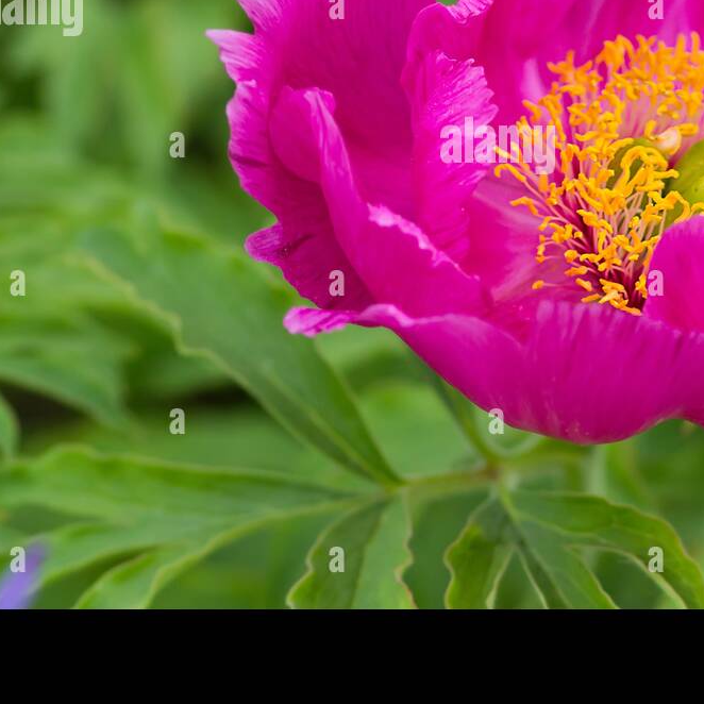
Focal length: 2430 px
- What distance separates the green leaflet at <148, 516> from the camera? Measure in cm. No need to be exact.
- 32 centimeters.
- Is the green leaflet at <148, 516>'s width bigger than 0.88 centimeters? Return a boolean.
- True
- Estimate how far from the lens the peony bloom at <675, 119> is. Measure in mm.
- 341 millimeters.
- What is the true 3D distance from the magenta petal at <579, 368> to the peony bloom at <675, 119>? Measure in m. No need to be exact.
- 0.06 meters.
